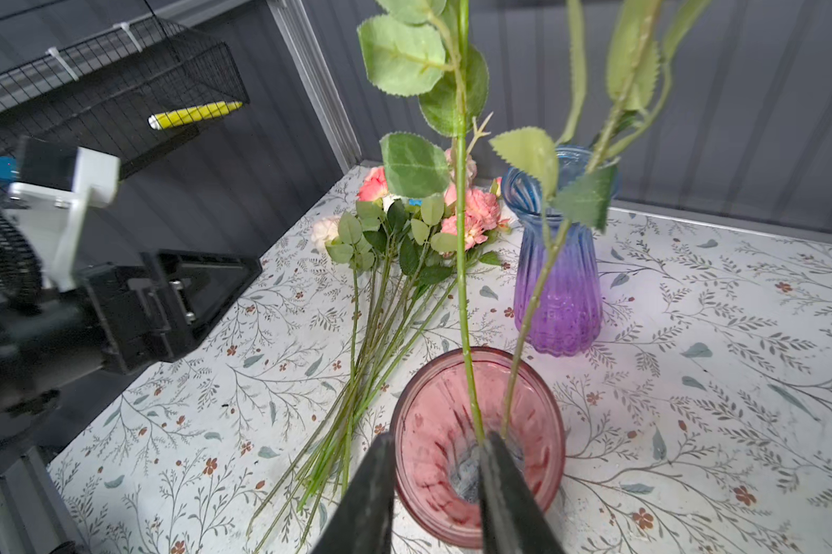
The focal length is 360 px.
(1) Suppose a person claims the pink vase at <434, 432> is closer to the lens than the blue-to-purple vase at <568, 315>. Is that person right or wrong? Format: JSON
Solution: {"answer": "right"}
(2) If you tore the picture into two strips with a vertical tear separating the blue-to-purple vase at <568, 315> from the pink vase at <434, 432>, which strip would the pink vase at <434, 432> be on, the left or right strip? Format: JSON
Solution: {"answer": "left"}
(3) If you covered the right half of this photo with your hand, would most of the blue-to-purple vase at <568, 315> still be visible? Format: JSON
Solution: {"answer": "no"}
